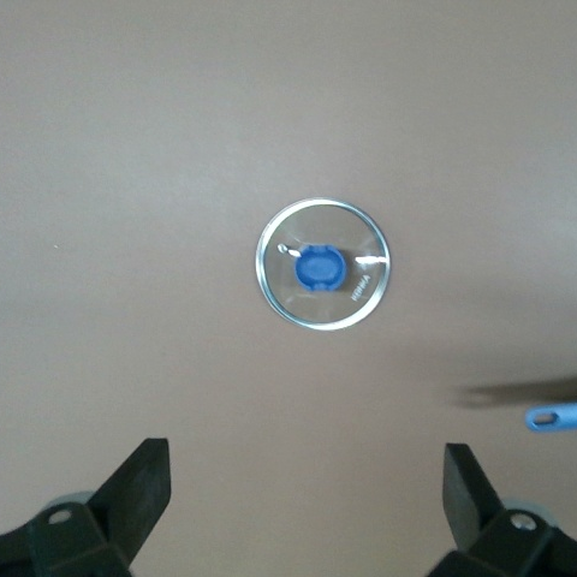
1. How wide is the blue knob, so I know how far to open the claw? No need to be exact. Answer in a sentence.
The blue knob has a width of 0.06 meters.
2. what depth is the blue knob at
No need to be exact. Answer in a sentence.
The blue knob sits 0.56 meters from the camera.
